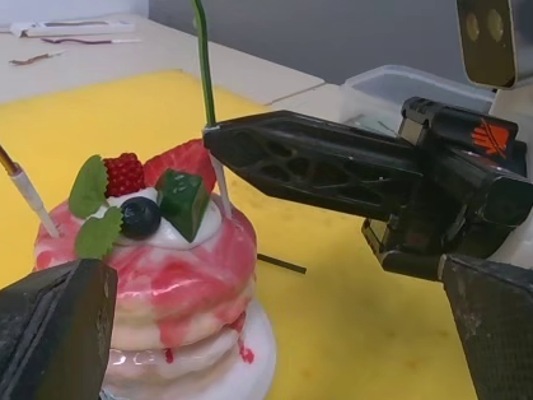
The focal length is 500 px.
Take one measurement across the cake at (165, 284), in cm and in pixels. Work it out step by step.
Physical size ~ 9.3 cm
Endpoints: (93, 158), (218, 377)
Apparent size = sqrt((218 - 93)**2 + (377 - 158)**2) = 252 px
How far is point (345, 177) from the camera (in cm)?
17.5
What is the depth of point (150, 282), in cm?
15.9
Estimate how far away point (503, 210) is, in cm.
14.2
